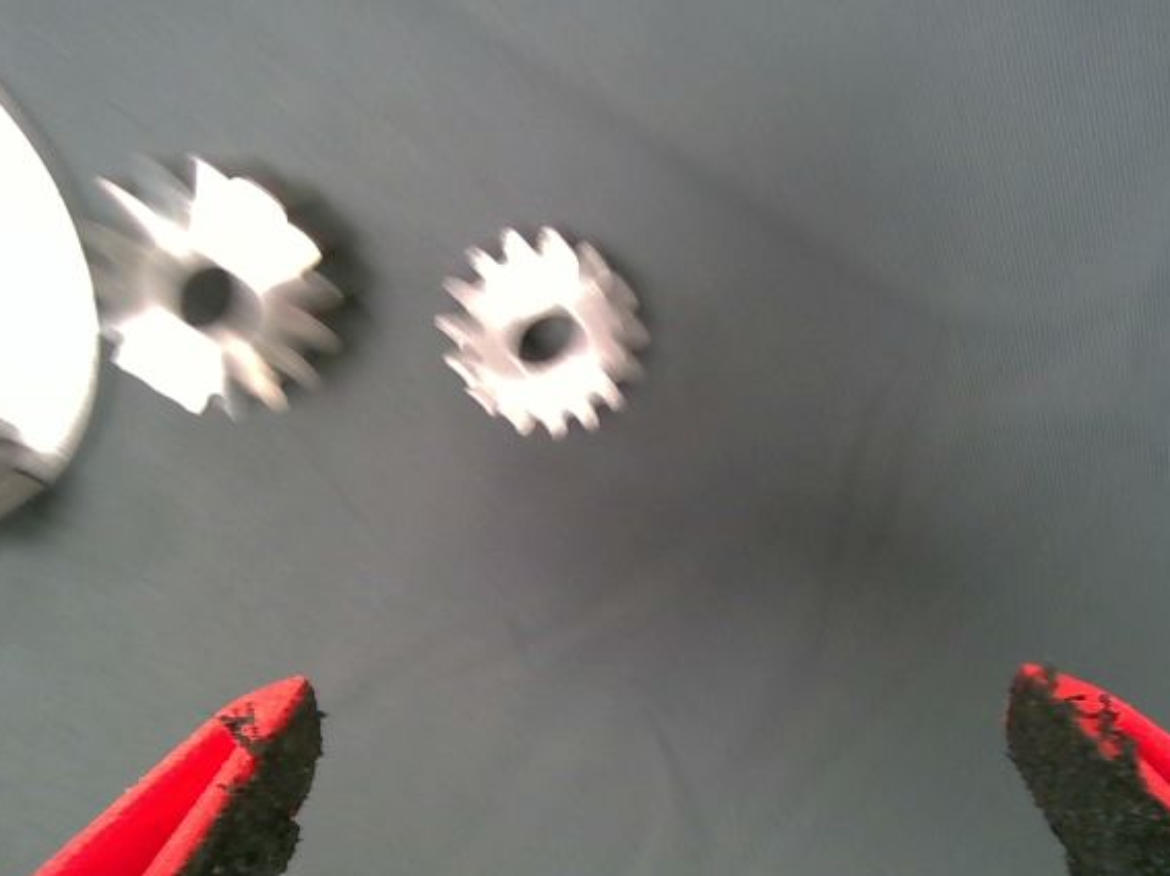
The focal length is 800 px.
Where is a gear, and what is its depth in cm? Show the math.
Position in the image: (532, 377)
Endpoints: (471, 394), (611, 271)
Size in pixels = √((611 − 471)² + (394 − 271)²) = 186 px
Actual size ≈ 4.1 cm
Depth = focal length × actual size ÷ size in pixels = 800 × 4.1 ÷ 186 = 17.6 cm
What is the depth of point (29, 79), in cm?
16.9
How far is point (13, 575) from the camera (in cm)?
21.8
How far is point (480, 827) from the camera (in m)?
0.261
